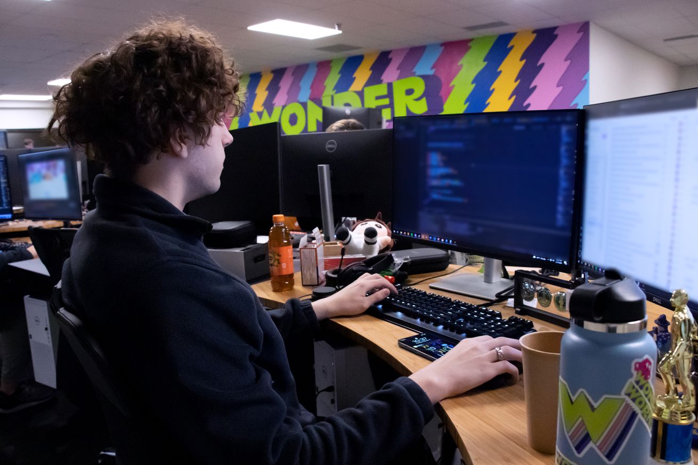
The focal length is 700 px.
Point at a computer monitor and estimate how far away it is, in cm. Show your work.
Pixel: (490, 189)
Endpoints: (394, 175), (578, 202)
Apparent span = sqrt((578 - 394)^2 + (202 - 175)^2) = 186 px
Real span: about 43.0 cm
Depth = focal length * real span / apparent span = 700 * 43.0 / 186 = 161.8 cm
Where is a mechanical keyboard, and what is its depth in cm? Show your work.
Pixel: (447, 316)
Endpoints: (371, 307), (535, 330)
Apparent span = sqrt((535 - 371)^2 + (330 - 307)^2) = 166 px
Real span: about 34.0 cm
Depth = focal length * real span / apparent span = 700 * 34.0 / 166 = 143.4 cm
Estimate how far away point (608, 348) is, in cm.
89.8
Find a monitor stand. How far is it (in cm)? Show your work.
Pixel: (477, 282)
Endpoints: (430, 287), (512, 279)
Apparent span = sqrt((512 - 430)^2 + (287 - 279)^2) = 82 px
Real span: about 20.5 cm
Depth = focal length * real span / apparent span = 700 * 20.5 / 82 = 175.0 cm
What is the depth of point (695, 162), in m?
1.083
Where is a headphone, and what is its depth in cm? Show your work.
Pixel: (363, 269)
Endpoints: (326, 277), (401, 267)
Apparent span = sqrt((401 - 326)^2 + (277 - 267)^2) = 76 px
Real span: about 19.2 cm
Depth = focal length * real span / apparent span = 700 * 19.2 / 76 = 176.8 cm
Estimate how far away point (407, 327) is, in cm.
146.6
